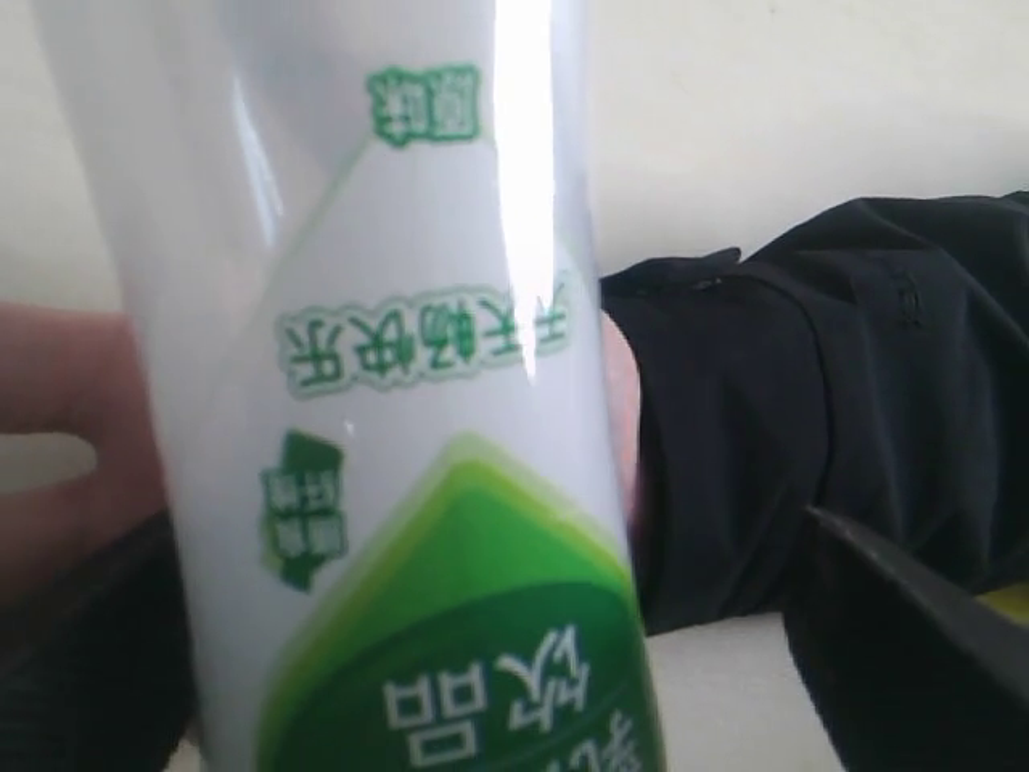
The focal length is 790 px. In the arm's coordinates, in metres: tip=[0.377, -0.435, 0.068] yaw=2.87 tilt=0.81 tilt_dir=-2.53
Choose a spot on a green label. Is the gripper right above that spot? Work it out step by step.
Green label: pixel (526, 595)
Where the gripper would land: (317, 555)
Gap right in the picture: about -0.021 m, after correcting for the viewing angle (in raw pixels, the point is right of the landing spot)
Gap up in the picture: about -0.002 m
Picture right, in the arm's axes = (cos(yaw), sin(yaw)) = (cos(2.87), sin(2.87)) = (-0.963, 0.268)
Picture up, in the arm's axes = (-sin(yaw), cos(yaw)) = (-0.268, -0.963)
Move = gap right * picture right + gap up * picture up = -0.021 * (-0.963, 0.268) + (-0.002) * (-0.268, -0.963) = (0.021, -0.004) m
Goal = tip + move = (0.377, -0.435) + (0.021, -0.004) = (0.398, -0.439) m
Length of the move = sqrt(0.021^2 + (-0.004)^2) = 0.021 m
Lined up (within 0.02 m)? 0.021 >= 0.02, so no
